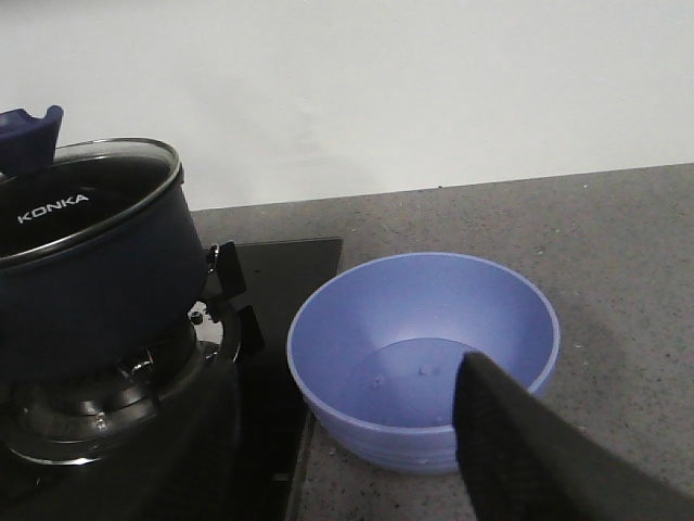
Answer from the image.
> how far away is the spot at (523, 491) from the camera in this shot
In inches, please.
3.1 in
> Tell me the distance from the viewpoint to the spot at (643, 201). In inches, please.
20.1 in
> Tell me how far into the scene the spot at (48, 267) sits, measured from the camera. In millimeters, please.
277 mm
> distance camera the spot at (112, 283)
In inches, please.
11.8 in
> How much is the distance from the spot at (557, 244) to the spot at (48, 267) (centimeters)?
39.2 cm
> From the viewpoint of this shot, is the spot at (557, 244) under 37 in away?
Yes
